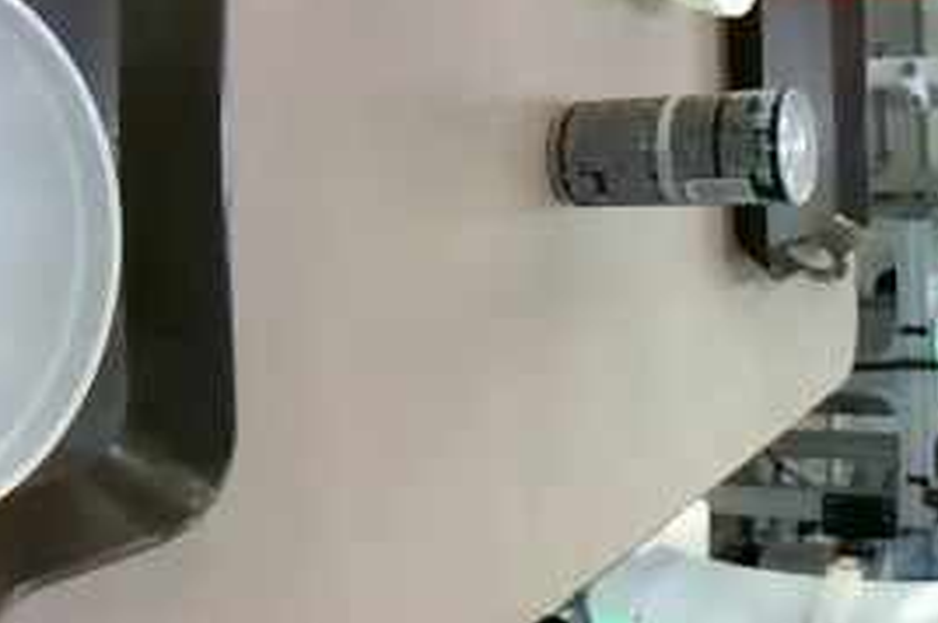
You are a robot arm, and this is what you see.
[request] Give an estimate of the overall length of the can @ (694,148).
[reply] 4.8 inches.
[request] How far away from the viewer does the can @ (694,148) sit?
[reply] 21.7 inches.
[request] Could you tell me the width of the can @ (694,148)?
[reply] 1.9 inches.
